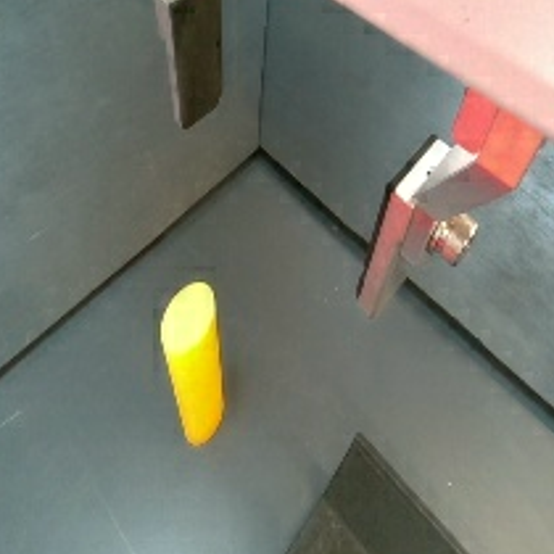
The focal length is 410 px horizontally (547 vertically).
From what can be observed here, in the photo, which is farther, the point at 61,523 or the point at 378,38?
the point at 378,38

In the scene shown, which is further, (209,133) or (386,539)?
(209,133)

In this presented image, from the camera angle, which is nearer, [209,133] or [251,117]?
[209,133]

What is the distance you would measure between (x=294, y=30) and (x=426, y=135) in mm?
146

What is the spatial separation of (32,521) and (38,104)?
0.715ft

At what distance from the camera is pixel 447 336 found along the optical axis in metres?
0.332

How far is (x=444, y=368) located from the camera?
1.050ft

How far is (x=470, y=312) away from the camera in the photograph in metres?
0.324

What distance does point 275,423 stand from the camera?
291 millimetres

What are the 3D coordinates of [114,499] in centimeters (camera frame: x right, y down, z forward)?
(-10.5, 10.8, 26.1)

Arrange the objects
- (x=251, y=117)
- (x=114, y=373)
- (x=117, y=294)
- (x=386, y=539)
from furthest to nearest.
1. (x=251, y=117)
2. (x=117, y=294)
3. (x=114, y=373)
4. (x=386, y=539)

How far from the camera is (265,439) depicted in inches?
11.27

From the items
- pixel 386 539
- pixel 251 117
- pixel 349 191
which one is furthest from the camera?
pixel 251 117

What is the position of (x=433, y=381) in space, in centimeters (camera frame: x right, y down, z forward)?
(11.6, 5.8, 31.4)

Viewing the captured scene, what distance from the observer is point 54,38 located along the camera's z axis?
0.973 feet

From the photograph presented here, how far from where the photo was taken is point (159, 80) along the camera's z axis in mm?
343

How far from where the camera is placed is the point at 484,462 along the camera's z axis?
288 millimetres

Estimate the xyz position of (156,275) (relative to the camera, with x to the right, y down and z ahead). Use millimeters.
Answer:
(-101, -1, 343)

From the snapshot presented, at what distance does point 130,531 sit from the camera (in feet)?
0.832

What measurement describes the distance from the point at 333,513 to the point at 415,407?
87mm

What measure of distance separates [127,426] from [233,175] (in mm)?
202

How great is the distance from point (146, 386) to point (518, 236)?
0.284 metres

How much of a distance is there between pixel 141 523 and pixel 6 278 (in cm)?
16.4
